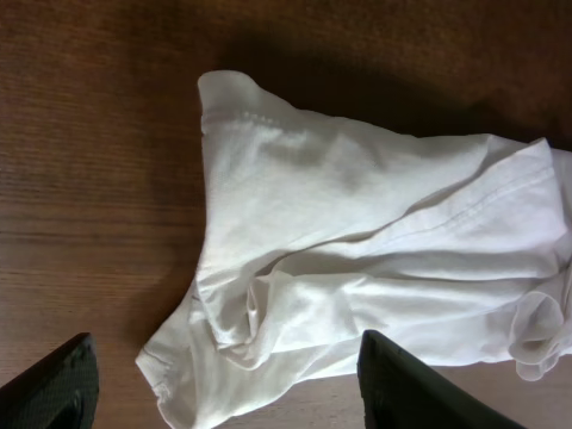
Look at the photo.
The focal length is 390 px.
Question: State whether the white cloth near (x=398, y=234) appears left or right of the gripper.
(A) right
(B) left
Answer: (A)

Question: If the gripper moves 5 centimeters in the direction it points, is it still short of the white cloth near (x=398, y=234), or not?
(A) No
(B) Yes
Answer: (B)

